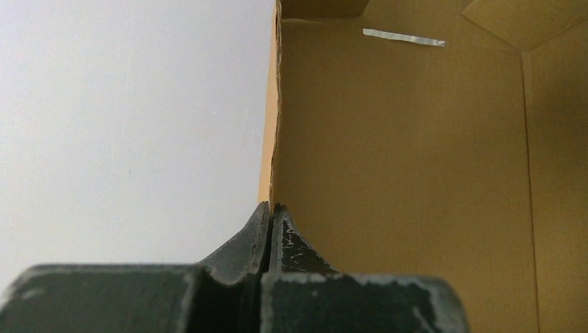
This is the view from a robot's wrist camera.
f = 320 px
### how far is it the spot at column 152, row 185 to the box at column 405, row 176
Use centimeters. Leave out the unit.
46

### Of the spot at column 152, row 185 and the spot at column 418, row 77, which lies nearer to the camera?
spot at column 418, row 77

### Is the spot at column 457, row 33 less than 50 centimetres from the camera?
Yes

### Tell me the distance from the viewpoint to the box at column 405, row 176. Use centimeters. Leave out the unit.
21

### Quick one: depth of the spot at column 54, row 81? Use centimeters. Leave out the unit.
44

